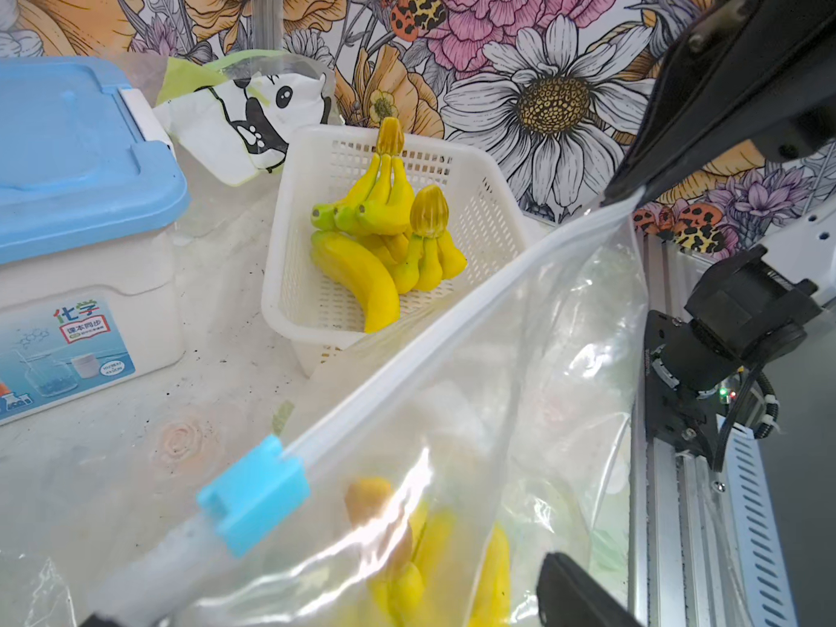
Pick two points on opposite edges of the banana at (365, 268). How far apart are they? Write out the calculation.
Actual size ≈ 4.8 cm
Edge pixels: (343, 285), (378, 259)
Apparent size = √((378 - 343)² + (285 - 259)²) = 44 px
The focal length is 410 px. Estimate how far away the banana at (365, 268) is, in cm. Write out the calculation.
Depth = focal length · actual size / apparent size = 410 · 4.8 / 44 = 44.7 cm
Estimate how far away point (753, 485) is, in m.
0.407
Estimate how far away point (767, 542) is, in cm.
37.3
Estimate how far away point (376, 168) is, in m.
0.510
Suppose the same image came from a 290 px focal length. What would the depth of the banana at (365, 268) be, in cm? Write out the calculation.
Depth = focal length · actual size / apparent size = 290 · 4.8 / 44 = 31.6 cm
